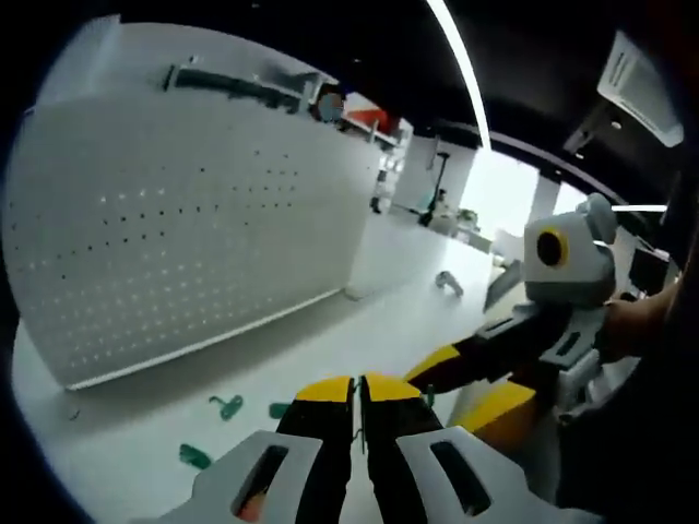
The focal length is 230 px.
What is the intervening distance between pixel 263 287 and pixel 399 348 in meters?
0.297

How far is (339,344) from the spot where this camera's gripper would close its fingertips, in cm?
32.4

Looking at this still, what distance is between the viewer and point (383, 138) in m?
3.707

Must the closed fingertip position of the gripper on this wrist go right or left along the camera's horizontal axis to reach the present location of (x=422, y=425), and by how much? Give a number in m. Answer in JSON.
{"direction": "right", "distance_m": 0.025}

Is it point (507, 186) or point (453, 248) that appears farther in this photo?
point (507, 186)

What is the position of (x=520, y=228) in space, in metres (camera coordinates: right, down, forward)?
(3.831, -0.871, 4.235)

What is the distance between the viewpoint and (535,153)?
3.288 metres

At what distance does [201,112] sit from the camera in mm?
181

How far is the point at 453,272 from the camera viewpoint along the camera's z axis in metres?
1.019

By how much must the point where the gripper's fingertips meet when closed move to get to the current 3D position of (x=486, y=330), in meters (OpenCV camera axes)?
(0.107, -0.001, 0.031)

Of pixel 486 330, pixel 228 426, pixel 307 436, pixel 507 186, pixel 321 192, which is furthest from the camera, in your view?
pixel 507 186

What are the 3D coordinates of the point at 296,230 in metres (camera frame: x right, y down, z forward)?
(-0.099, -0.064, 0.402)

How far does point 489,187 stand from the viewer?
14.674 ft

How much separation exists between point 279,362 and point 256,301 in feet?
0.385

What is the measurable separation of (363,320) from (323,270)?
0.477ft

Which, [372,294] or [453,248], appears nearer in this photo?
[372,294]

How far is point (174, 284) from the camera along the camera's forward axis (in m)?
0.248

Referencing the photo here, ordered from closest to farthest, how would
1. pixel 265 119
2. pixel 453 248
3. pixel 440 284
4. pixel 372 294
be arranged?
pixel 265 119 → pixel 372 294 → pixel 440 284 → pixel 453 248

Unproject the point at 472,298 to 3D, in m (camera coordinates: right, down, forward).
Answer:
(0.454, 0.120, 0.791)

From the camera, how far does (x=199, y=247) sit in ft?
0.863

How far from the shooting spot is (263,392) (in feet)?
0.945

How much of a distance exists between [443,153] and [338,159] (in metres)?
1.970

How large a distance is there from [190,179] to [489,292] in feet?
3.559

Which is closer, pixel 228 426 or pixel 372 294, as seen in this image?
pixel 228 426

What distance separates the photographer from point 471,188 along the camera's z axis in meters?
4.698

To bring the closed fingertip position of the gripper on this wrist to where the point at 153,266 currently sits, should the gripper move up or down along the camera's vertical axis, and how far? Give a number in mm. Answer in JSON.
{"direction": "up", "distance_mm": 50}

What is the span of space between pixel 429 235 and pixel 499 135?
153.46 inches
